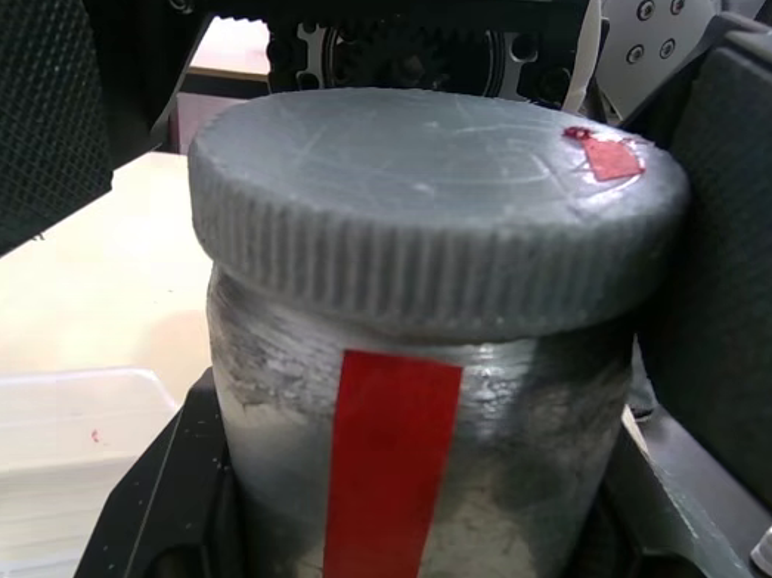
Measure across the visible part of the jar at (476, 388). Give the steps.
Physical span ≈ 4.2 cm
Edges: (217, 388), (625, 388)
Span in the image = 625 − 217 = 408 px
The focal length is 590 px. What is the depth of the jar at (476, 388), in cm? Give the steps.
Depth = focal length × physical span / span in the image = 590 × 4.2 / 408 = 6.1 cm
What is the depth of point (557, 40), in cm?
9.4
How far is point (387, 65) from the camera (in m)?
0.098
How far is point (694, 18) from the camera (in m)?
0.177
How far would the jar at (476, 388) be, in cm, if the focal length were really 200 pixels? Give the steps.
Depth = focal length × physical span / span in the image = 200 × 4.2 / 408 = 2.1 cm
